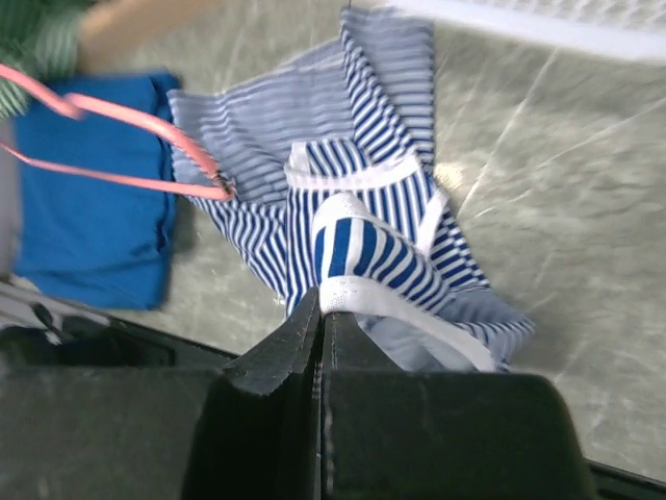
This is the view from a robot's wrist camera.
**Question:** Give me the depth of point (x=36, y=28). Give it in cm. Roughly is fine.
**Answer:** Maybe 48cm.

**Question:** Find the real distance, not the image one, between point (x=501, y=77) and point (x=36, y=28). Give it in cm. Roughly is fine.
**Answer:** My estimate is 52cm.

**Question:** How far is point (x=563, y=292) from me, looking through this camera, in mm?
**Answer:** Around 306mm.

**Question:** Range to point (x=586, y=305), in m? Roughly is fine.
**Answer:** Around 0.30m.

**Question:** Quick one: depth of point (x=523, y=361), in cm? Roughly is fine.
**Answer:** I'd estimate 32cm.

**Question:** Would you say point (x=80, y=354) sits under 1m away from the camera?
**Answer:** Yep

